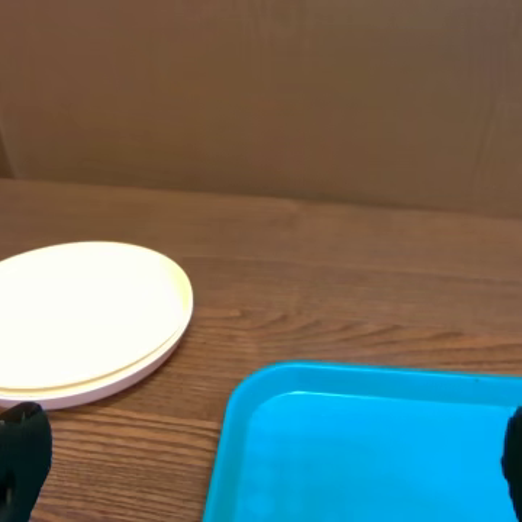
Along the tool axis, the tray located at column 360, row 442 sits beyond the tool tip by 0.138m.
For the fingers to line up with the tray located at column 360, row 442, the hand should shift 0.050m to the right.
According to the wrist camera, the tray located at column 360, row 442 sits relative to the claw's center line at 0.152m down.
